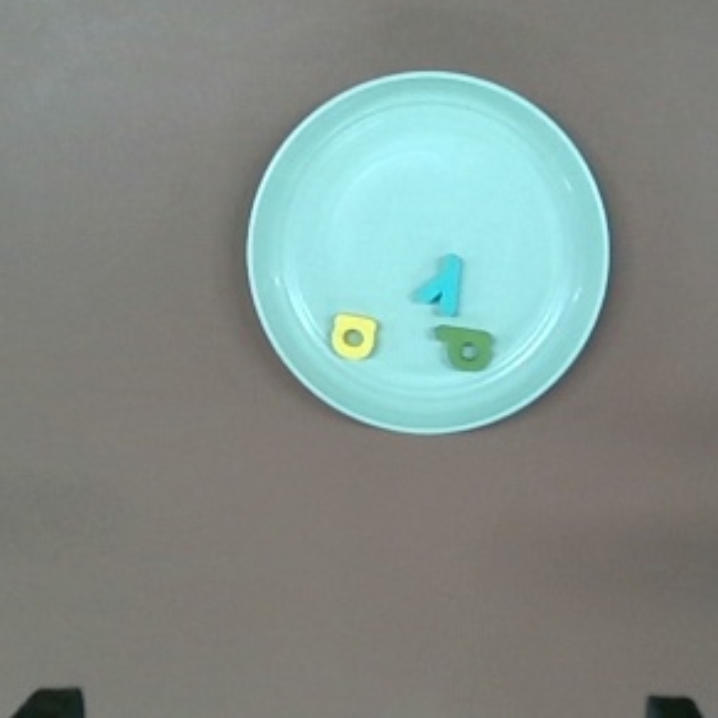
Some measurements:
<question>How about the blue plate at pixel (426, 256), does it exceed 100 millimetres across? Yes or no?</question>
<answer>yes</answer>
